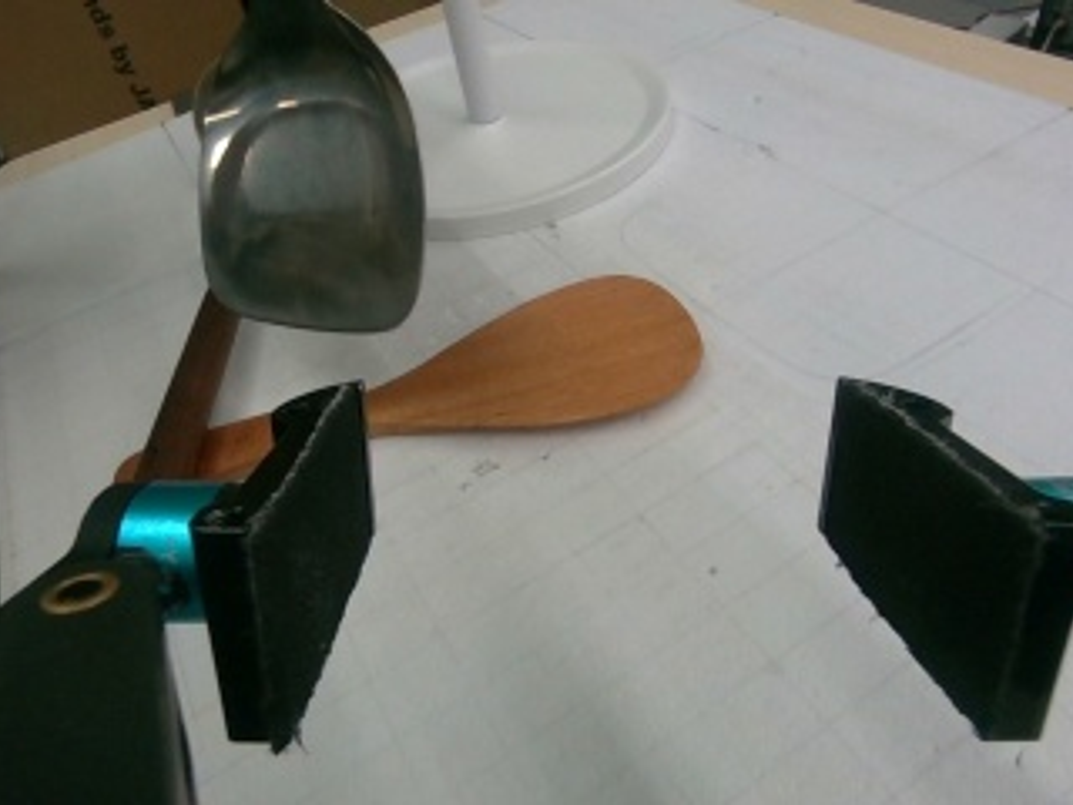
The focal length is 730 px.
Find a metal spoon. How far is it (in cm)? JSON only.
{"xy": [313, 179], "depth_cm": 20.1}
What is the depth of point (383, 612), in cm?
22.0
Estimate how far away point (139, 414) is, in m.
0.301
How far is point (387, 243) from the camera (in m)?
0.208
